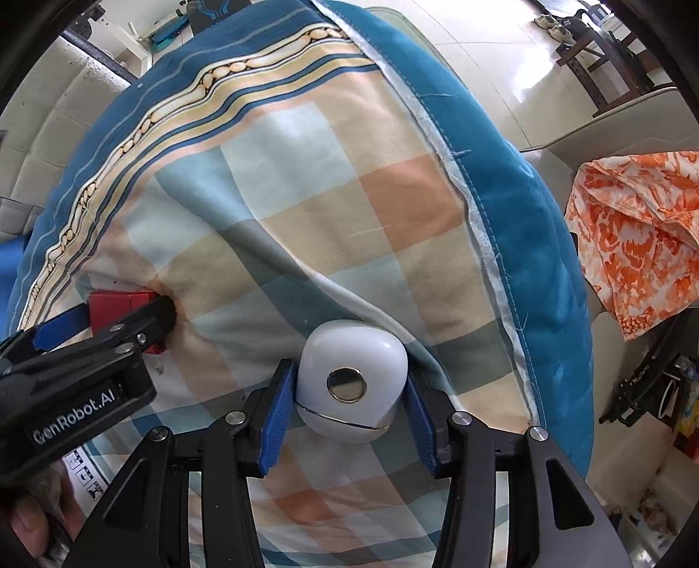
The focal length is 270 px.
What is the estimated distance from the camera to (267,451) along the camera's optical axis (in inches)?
2.57

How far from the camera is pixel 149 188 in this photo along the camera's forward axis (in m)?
0.087

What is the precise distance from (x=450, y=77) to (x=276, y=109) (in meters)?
0.070

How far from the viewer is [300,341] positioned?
0.108 meters

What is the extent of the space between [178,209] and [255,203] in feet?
0.118

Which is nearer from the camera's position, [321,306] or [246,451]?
[246,451]

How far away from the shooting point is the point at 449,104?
0.077 m

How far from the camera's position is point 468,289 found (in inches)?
3.73

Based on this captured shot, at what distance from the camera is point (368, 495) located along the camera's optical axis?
4.76 inches

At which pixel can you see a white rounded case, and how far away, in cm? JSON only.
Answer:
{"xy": [352, 385], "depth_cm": 9.7}

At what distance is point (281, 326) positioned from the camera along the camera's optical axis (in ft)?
0.351

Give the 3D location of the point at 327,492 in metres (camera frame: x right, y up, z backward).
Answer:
(-0.011, -0.110, -0.122)

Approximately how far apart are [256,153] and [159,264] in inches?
2.63

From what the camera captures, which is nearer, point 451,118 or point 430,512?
point 451,118

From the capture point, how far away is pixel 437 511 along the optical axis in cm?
11.9

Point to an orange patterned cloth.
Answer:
[634, 236]

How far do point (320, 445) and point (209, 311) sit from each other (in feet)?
0.271

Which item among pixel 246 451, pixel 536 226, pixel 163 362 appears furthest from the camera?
pixel 163 362

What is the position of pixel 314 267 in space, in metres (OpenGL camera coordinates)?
(-0.011, 0.010, -0.094)
